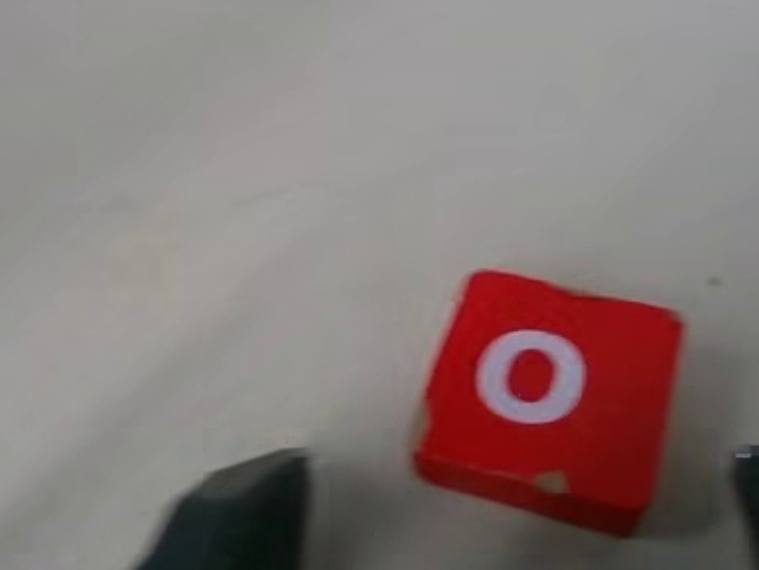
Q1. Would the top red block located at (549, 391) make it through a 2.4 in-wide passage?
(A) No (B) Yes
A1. B

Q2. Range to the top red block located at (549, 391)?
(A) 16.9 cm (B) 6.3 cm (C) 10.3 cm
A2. C

